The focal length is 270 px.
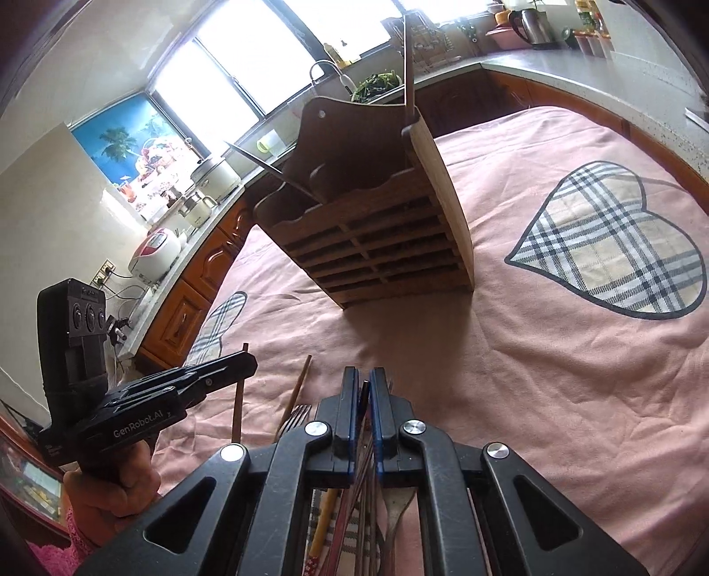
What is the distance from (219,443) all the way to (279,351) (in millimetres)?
134

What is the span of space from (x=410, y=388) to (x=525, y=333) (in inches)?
3.63

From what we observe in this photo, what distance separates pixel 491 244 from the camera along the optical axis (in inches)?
9.09

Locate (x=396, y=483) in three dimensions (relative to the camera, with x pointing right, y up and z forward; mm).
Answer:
(11, -53, 68)

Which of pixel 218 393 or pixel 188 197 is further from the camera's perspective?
pixel 188 197

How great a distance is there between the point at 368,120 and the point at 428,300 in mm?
158

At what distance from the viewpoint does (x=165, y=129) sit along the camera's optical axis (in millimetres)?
1538

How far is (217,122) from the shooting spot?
5.651 feet

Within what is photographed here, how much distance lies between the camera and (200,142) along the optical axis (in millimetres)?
1837

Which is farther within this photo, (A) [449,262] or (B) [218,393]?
(B) [218,393]

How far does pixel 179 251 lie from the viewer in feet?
3.901

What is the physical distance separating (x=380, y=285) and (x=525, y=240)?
5.58 inches

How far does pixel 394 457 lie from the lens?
7.2cm

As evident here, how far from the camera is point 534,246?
200mm

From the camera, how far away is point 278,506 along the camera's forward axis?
48mm

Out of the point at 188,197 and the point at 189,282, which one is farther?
the point at 188,197

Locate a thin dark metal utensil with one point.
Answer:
(364, 392)

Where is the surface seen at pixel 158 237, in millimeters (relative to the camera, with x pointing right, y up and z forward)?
(-1020, 335, 1072)
